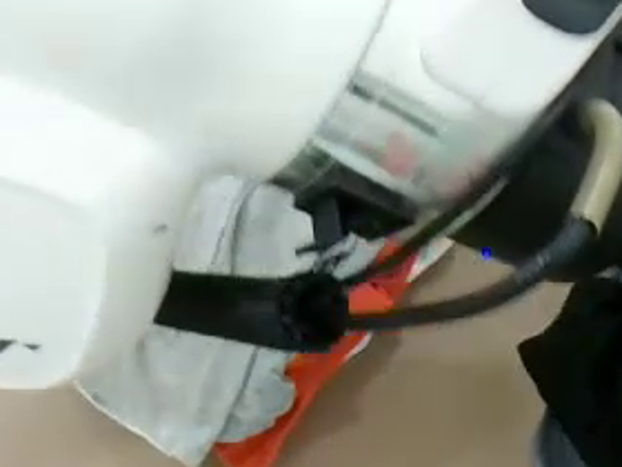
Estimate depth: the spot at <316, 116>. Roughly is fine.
Approximately 17 cm.
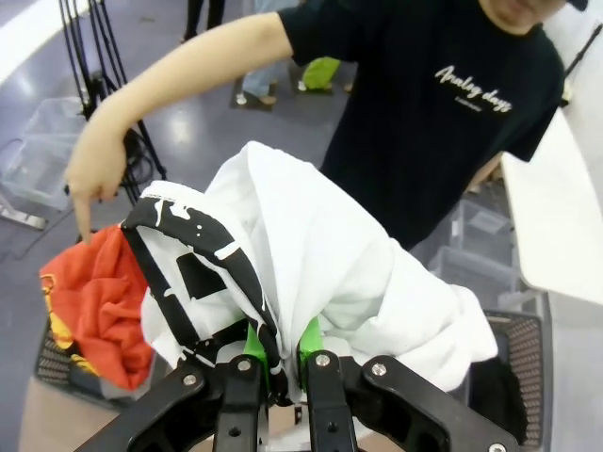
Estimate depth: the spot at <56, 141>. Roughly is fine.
Approximately 169 cm.
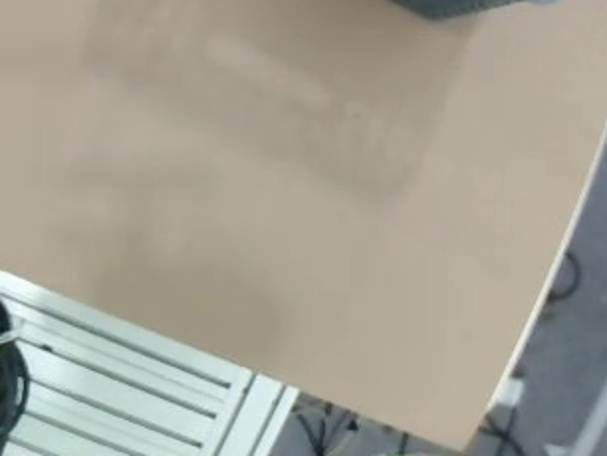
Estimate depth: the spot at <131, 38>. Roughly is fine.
Approximately 43 cm.
